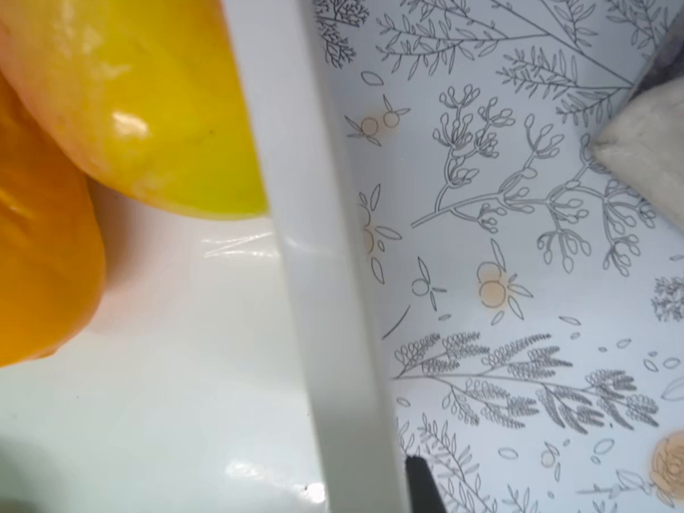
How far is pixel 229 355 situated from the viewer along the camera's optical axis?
145 millimetres

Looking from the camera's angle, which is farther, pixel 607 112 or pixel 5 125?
pixel 607 112

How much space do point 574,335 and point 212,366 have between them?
14.2 centimetres

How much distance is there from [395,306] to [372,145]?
62 millimetres

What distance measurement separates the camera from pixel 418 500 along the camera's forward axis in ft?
0.244

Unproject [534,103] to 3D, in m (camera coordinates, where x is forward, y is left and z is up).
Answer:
(0.148, -0.079, 0.058)

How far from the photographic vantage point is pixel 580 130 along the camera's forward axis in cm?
14.6

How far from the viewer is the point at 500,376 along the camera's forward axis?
0.493 feet

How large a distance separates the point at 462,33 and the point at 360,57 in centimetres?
4.2

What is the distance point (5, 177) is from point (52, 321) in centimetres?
3.5

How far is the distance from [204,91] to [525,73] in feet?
0.425

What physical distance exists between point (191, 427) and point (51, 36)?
117 mm

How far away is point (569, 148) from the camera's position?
0.147 m

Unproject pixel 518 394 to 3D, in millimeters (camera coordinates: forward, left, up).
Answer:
(149, -73, -53)

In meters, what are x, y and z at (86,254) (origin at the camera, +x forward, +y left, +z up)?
(0.116, 0.070, 0.001)

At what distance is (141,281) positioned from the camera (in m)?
0.143

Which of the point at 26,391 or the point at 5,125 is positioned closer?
the point at 5,125

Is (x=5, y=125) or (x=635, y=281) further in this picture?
(x=635, y=281)

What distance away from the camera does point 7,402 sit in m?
0.152

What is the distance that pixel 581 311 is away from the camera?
0.480 feet

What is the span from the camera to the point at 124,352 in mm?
146
